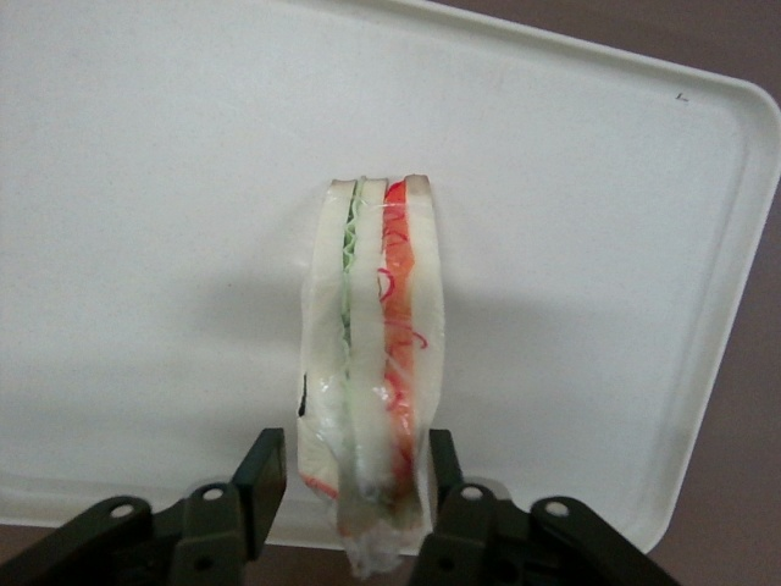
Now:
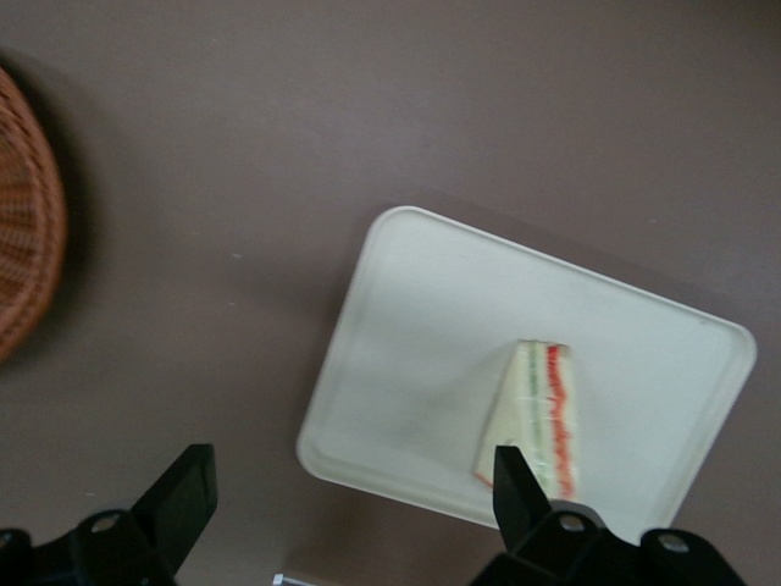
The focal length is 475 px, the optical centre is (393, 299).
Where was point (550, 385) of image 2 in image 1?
[387, 247]
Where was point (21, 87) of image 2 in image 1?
out of view
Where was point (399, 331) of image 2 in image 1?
[81, 196]
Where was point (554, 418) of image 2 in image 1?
[389, 307]
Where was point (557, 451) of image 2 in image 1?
[387, 375]
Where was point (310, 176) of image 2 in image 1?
out of view
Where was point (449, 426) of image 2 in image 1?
[235, 374]
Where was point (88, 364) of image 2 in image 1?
out of view
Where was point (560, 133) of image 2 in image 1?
out of view
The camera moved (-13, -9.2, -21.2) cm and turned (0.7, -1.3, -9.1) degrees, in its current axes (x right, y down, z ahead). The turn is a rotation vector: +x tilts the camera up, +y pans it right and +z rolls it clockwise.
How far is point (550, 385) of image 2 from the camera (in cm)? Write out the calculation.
In image 1: (387, 247)
Lens distortion: small
Corrected for the turn = (387, 247) rotated by (-0.7, 1.3, 9.1) degrees = (406, 253)
Shift in x = 406 - 550 = -144 px
Pixels from centre = 406 - 393 = 13 px
Depth = (focal length · move right - pixels from centre · move ahead) / shift = (475 · (-13) - 13 · (-21.2)) / (-144) = (-6175 - (-275.6)) / (-144) = -5899.4 / (-144) = 41.0 cm
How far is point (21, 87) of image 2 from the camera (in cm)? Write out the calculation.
In image 1: out of view, so can't triangulate
Depth ≈ 37.1 cm
